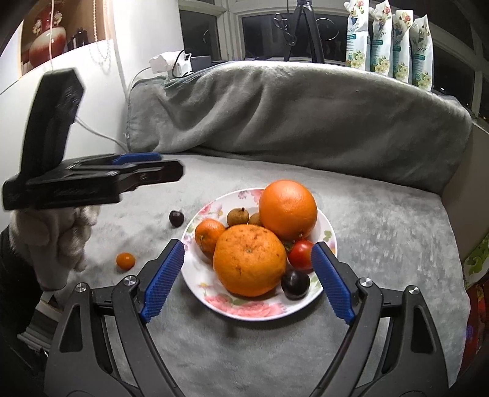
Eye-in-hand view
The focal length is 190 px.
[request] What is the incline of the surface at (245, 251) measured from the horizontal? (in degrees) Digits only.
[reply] 8
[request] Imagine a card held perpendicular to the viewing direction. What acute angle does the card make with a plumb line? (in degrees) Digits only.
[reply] 41
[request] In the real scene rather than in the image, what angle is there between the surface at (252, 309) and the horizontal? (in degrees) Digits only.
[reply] 33
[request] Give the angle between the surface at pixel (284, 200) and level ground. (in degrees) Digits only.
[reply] 20
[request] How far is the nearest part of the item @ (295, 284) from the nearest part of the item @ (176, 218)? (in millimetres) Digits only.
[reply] 171
